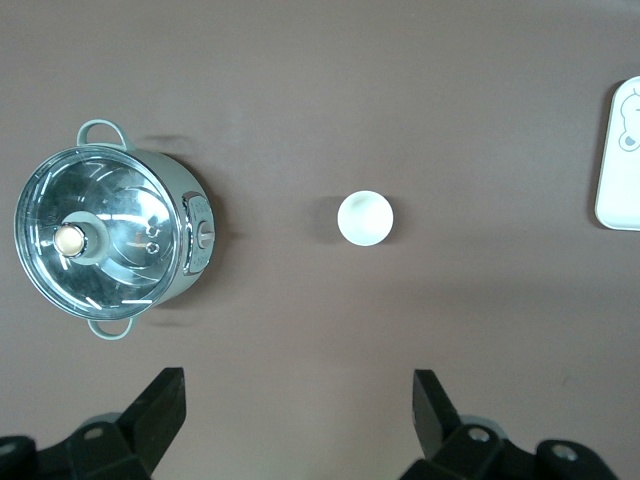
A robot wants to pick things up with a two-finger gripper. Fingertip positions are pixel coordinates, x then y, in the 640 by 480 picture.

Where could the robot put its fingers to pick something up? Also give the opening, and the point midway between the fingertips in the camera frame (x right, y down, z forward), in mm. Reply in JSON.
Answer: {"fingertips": [[335, 224], [394, 208]], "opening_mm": 90, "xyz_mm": [62, -41, 582]}

